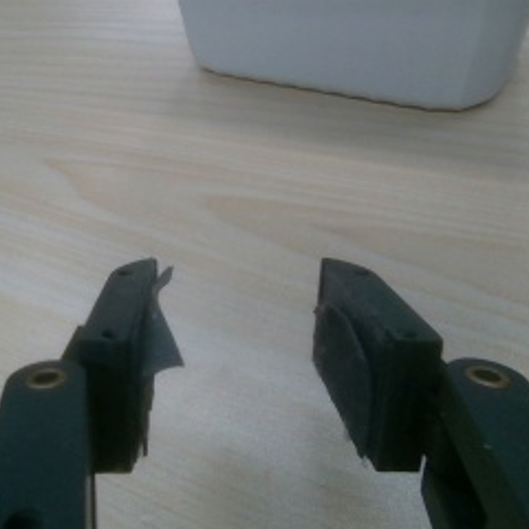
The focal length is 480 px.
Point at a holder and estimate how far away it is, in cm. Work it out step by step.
Position in the image: (358, 42)
Edges: (192, 55), (516, 55)
Apparent span = 516 - 192 = 324 px
Actual span ≈ 13.7 cm
Distance = focal length × actual span / apparent span = 480 × 13.7 / 324 = 20.3 cm
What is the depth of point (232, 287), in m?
0.165
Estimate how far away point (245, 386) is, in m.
0.144
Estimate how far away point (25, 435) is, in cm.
5.7
